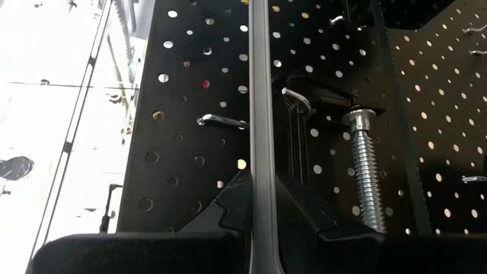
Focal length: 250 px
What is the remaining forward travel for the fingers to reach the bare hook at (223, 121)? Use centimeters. roughly 4.5 cm
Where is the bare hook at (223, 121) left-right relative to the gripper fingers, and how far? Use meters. 0.023 m left
